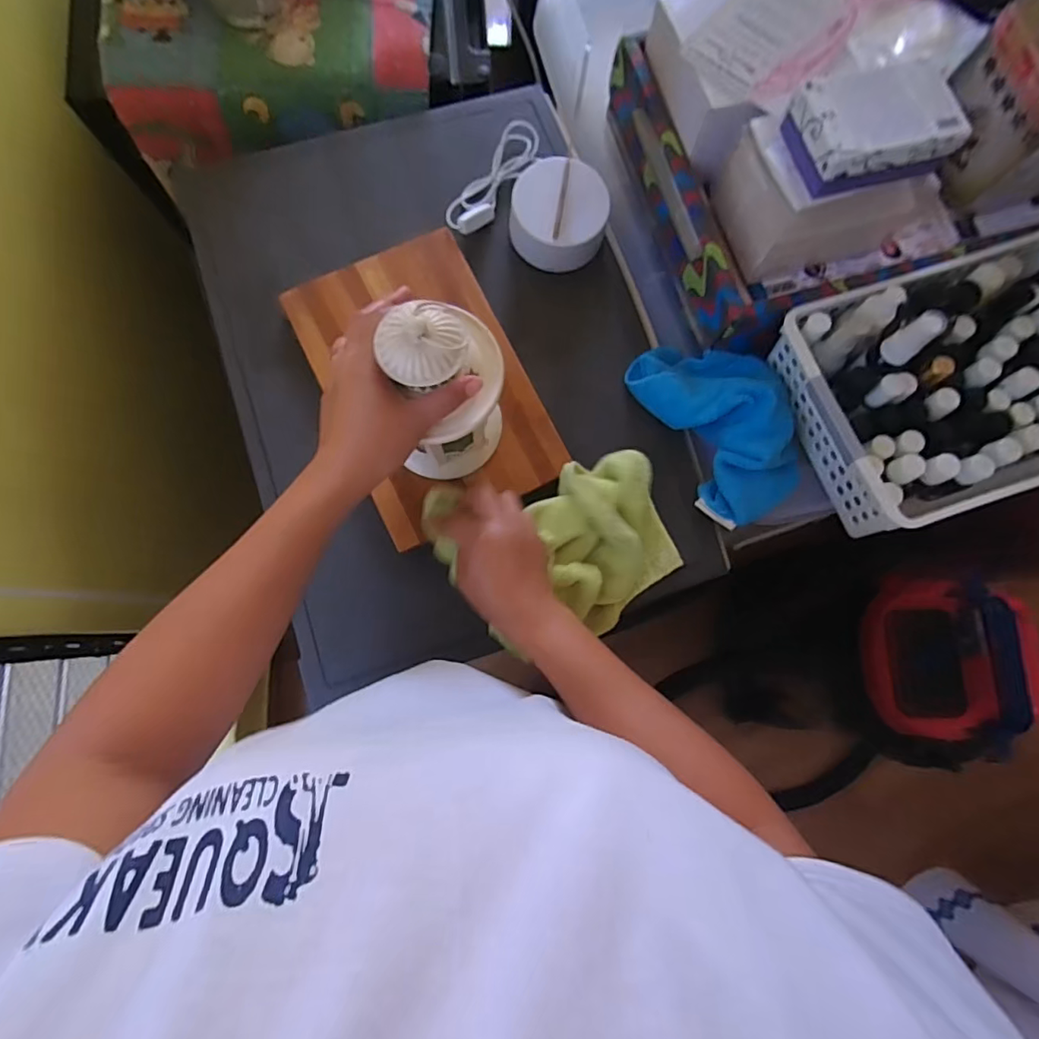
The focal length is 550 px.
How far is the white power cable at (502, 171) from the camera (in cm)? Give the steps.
Edge pixels: (533, 126), (457, 232)
True size ≈ 13.4 cm
Apparent size = √((533 - 457)² + (232 - 126)²) = 130 px
Depth = focal length × true size / apparent size = 550 × 13.4 / 130 = 56.7 cm
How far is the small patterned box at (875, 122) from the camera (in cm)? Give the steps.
Edge pixels: (786, 149), (961, 107)
True size ≈ 13.6 cm
Apparent size = √((961 - 786)² + (149 - 107)²) = 180 px
Depth = focal length × true size / apparent size = 550 × 13.6 / 180 = 41.6 cm
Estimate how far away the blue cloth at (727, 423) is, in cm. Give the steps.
Edge pixels: (658, 348), (761, 521)
True size ≈ 18.6 cm
Apparent size = √((761 - 658)² + (521 - 348)²) = 201 px
Depth = focal length × true size / apparent size = 550 × 18.6 / 201 = 50.9 cm
